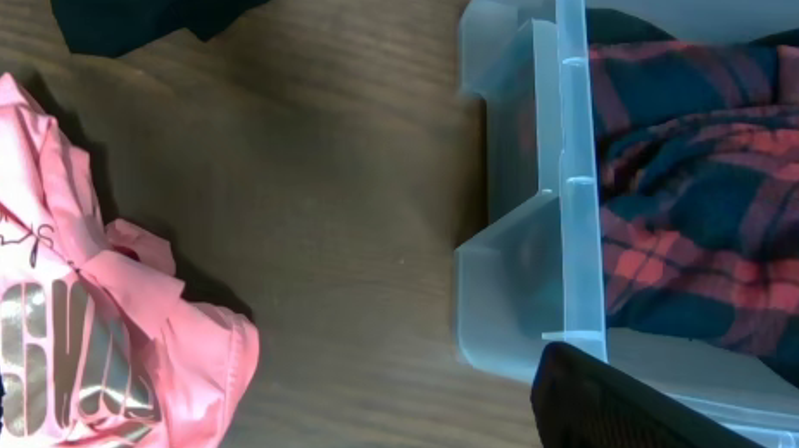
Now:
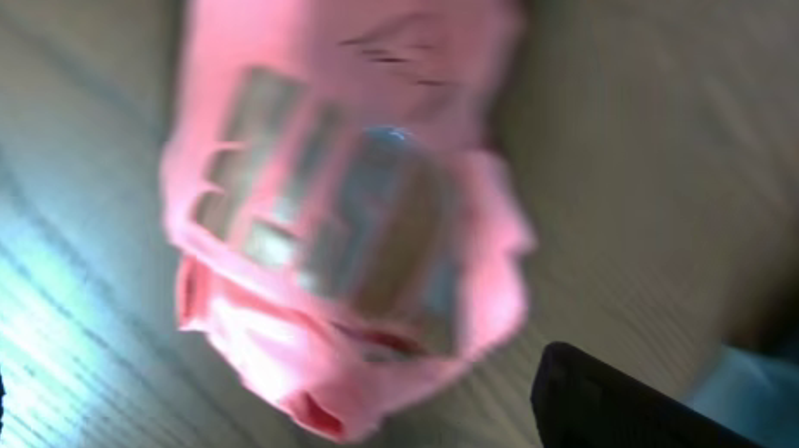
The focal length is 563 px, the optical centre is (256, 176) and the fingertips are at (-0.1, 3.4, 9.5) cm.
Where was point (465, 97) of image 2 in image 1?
[63, 229]
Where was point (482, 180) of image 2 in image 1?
[116, 271]
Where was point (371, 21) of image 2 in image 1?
out of view
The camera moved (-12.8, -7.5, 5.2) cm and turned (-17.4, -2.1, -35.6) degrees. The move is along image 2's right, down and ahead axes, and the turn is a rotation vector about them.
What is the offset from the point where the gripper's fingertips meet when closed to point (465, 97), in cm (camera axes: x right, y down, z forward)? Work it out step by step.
Match in image 1: (63, 229)
Lens distortion: small
With the camera's turn undone = (63, 229) rotated by (17.4, 2.1, 35.6) degrees = (134, -55)
Shift in x = 134 - 465 = -331 px
Pixels from centre = 134 - 256 = -122 px
Depth = (focal length · move right - pixels from centre · move ahead) / shift = (563 · (-12.8) - (-122) · 5.2) / (-331) = (-7206.4 - (-634.4)) / (-331) = -6572 / (-331) = 19.9 cm
Right of the camera = (x - centre x) · depth / focal length = (465 - 256) · 19.9 / 563 = 7.4 cm
Down from the camera = (y - centre y) · depth / focal length = (97 - 176) · 19.9 / 563 = -2.8 cm
From the fingertips = (right, down, depth) - fingertips = (7.4, -2.8, 19.9) - (-0.1, 3.4, 9.5) = (7.5, -6.2, 10.4) cm
Between the fingers? no
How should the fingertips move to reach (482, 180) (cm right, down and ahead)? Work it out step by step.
Match in image 1: (116, 271)
Lens distortion: small
With the camera's turn undone = (116, 271) rotated by (17.4, 2.1, 35.6) degrees = (157, 15)
Shift in x = 157 - 482 = -325 px
Pixels from centre = 157 - 256 = -99 px
Depth = (focal length · move right - pixels from centre · move ahead) / shift = (563 · (-12.8) - (-99) · 5.2) / (-325) = (-7206.4 - (-514.8)) / (-325) = -6691.6 / (-325) = 20.6 cm
Right of the camera = (x - centre x) · depth / focal length = (482 - 256) · 20.6 / 563 = 8.3 cm
Down from the camera = (y - centre y) · depth / focal length = (180 - 176) · 20.6 / 563 = 0.1 cm
From the fingertips = (right, down, depth) - fingertips = (8.3, 0.1, 20.6) - (-0.1, 3.4, 9.5) = (8.4, -3.3, 11.1) cm
Between the fingers? no
